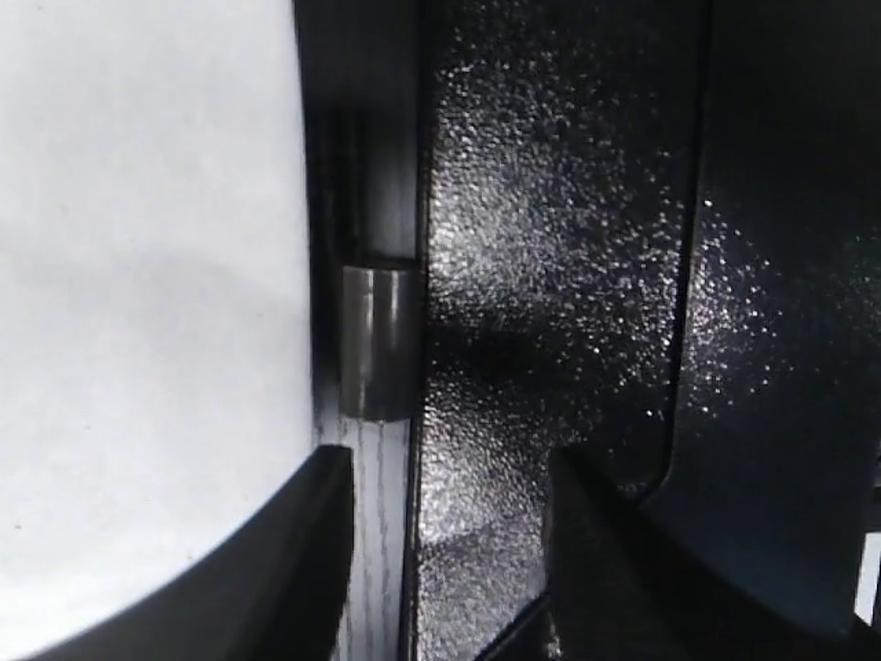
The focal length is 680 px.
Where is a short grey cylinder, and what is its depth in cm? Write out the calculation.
Position in the image: (377, 340)
Edges: (379, 267), (379, 419)
Size in the image = 419 - 267 = 152 px
Real size ~ 3.3 cm
Distance = focal length * real size / size in the image = 680 * 3.3 / 152 = 14.8 cm
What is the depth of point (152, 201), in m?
0.139
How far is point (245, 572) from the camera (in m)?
0.076
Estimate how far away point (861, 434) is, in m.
0.180
